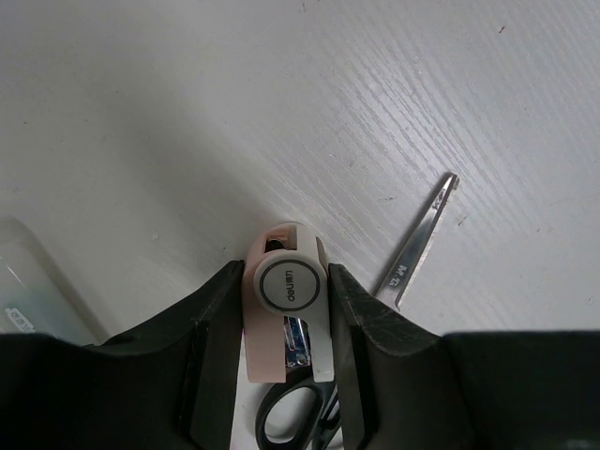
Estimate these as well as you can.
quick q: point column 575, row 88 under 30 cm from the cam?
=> Yes.
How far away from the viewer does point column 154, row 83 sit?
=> ~12.2 cm.
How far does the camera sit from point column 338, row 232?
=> ~15.0 cm.
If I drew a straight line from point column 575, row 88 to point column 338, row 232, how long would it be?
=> ~10.7 cm.
